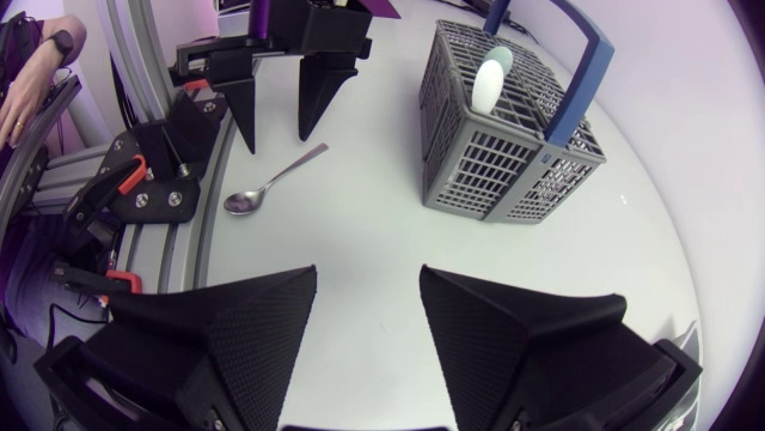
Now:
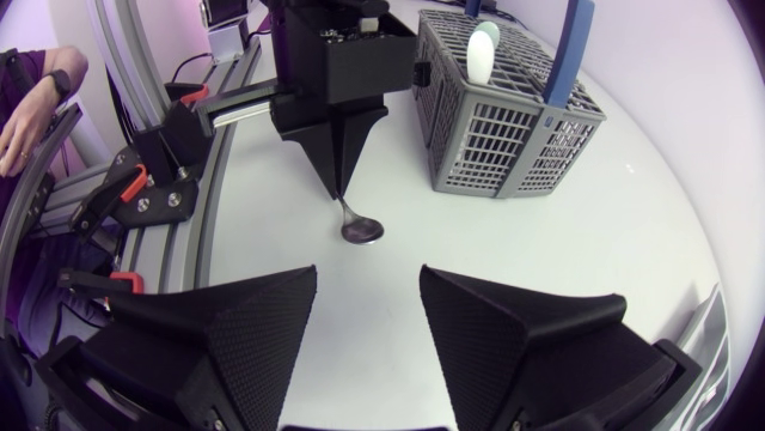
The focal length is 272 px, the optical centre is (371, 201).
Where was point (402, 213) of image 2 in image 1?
[394, 226]
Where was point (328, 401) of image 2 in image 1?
[314, 398]
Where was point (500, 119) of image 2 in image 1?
[497, 149]
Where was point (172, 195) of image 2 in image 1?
[173, 194]
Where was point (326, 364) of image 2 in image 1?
[314, 365]
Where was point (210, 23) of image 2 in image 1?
[222, 5]
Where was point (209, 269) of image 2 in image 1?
[207, 272]
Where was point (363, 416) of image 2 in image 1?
[345, 413]
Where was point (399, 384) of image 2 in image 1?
[379, 387]
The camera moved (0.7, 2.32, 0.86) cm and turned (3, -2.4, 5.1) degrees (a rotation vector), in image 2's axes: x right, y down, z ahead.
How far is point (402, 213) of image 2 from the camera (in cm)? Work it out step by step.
Match in image 1: (394, 226)
Lens distortion: small
Without the rotation = (394, 226) rotated by (-3, 2.4, -5.1) degrees = (408, 238)
Parallax in y = 238 − 213 = 25 px
Pixels from centre = 238 − 201 = 37 px
Depth = (focal length × move down − pixels from centre × move ahead) ÷ parallax = (272 × 2.32 − 37 × 0.86) ÷ 25 = (631.04 − 31.82) ÷ 25 = 599.22 ÷ 25 = 24.0 cm
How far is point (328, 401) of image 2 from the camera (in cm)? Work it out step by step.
Match in image 1: (314, 398)
Lens distortion: too large to triangulate
Depth ≈ 14.8 cm
